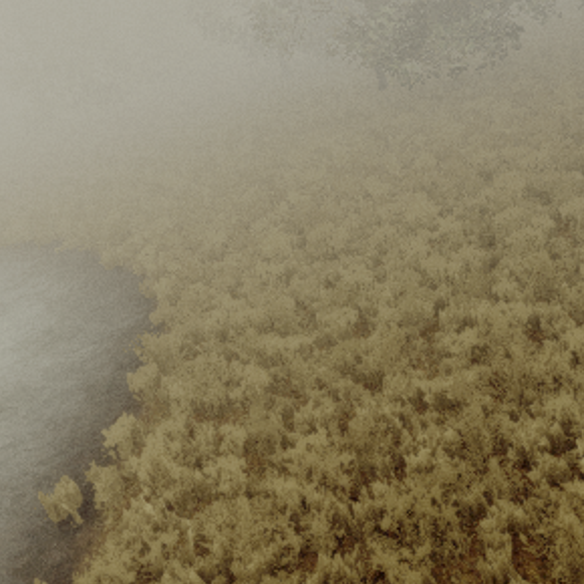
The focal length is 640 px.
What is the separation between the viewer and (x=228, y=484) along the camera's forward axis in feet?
22.6

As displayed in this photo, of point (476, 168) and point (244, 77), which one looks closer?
point (476, 168)

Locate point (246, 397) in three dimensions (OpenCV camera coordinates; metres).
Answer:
(-0.64, 1.39, 8.70)

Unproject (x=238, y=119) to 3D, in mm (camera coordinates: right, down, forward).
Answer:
(-2605, -8215, 29954)

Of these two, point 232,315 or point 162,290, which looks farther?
point 162,290

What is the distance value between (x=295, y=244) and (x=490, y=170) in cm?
486

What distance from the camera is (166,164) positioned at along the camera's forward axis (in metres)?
26.1

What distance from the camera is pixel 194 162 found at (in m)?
24.1

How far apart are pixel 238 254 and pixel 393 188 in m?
4.23

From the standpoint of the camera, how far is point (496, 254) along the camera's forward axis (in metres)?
10.7

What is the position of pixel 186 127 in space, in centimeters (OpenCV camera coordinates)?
(-557, -859, 3261)

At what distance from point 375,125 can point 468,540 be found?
58.0ft

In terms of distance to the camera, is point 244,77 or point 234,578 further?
point 244,77

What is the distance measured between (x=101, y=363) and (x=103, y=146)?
1084 inches

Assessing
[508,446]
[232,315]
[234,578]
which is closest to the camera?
[234,578]

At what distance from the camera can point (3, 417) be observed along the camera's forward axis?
1001 cm

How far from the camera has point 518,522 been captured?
5.95 metres

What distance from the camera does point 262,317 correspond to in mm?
10056

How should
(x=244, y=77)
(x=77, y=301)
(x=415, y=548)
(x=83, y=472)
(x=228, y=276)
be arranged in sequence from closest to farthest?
(x=415, y=548) → (x=83, y=472) → (x=228, y=276) → (x=77, y=301) → (x=244, y=77)

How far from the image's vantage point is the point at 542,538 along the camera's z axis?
18.9 feet

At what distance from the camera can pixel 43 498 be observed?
7.30 metres
